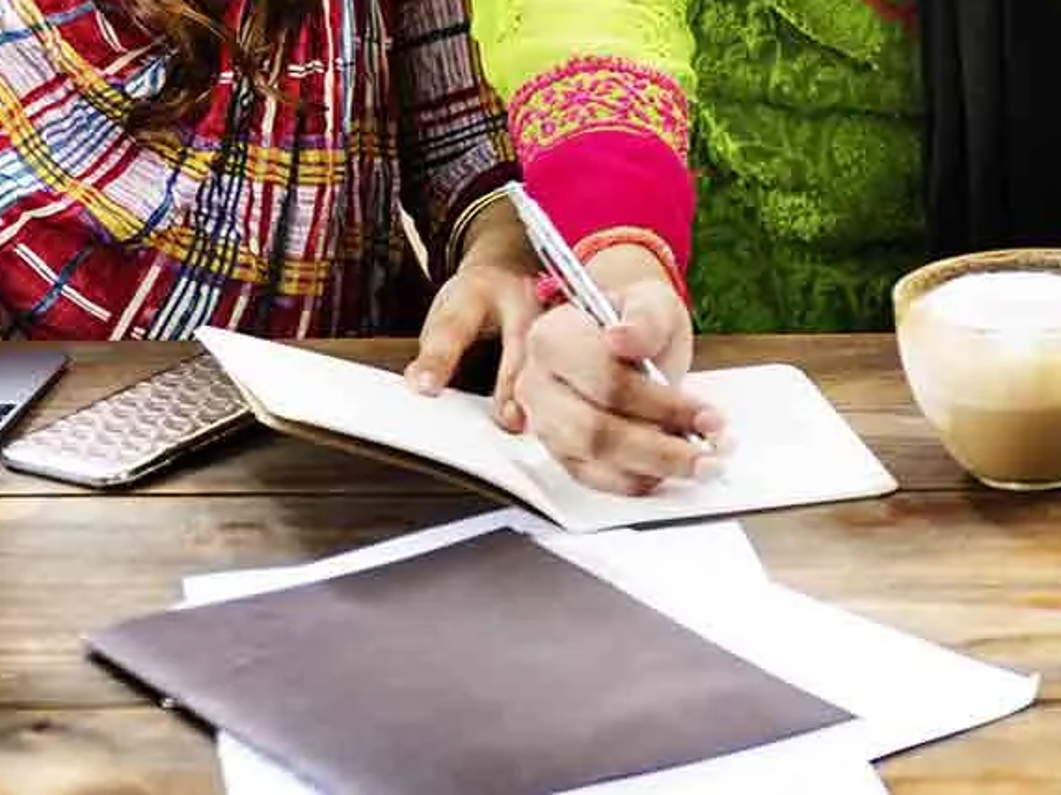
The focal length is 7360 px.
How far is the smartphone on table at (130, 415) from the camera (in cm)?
302.3
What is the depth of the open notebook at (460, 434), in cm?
296.9
